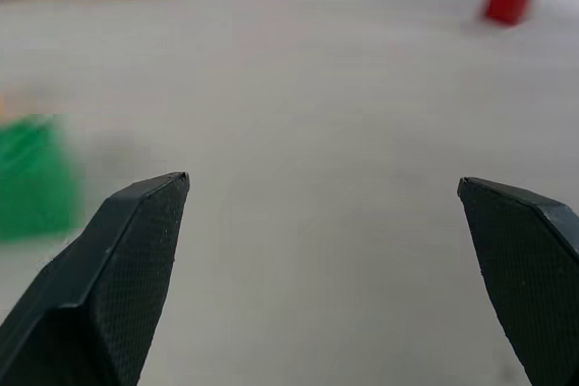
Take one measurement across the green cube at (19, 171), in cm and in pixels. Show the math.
True span: about 4.7 cm
Edge pixels: (12, 123), (30, 237)
Span in the image = sqrt((30 - 12)^2 + (237 - 123)^2) = 115 px
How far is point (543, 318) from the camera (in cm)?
6.9
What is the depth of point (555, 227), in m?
0.069
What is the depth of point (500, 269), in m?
0.082
